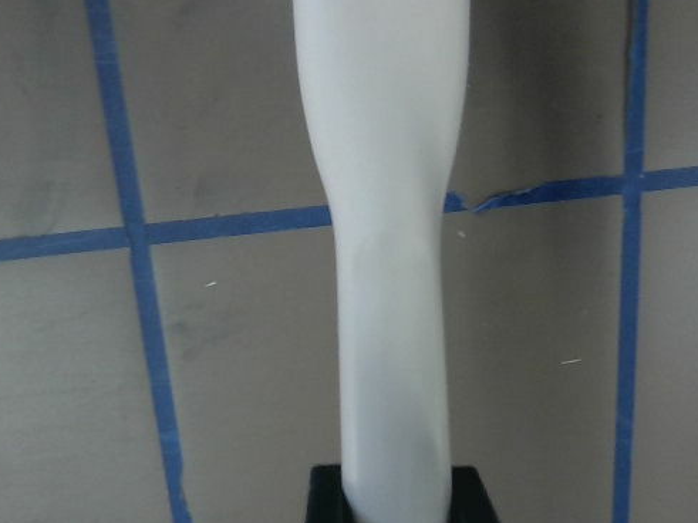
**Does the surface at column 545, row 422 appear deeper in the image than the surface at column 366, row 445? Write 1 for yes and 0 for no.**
1

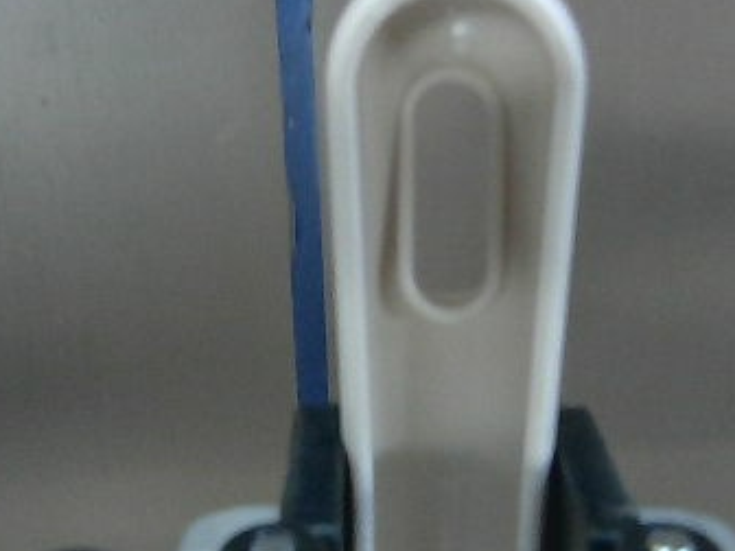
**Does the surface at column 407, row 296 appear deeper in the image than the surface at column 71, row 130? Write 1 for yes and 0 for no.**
0

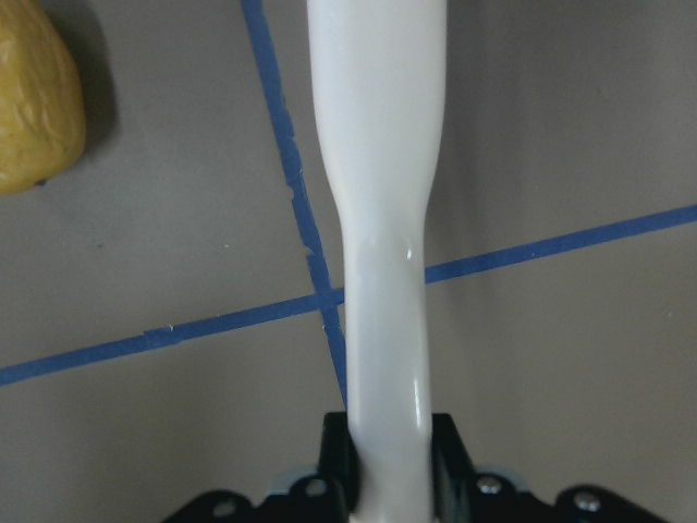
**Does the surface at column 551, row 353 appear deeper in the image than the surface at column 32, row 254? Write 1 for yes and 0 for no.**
1

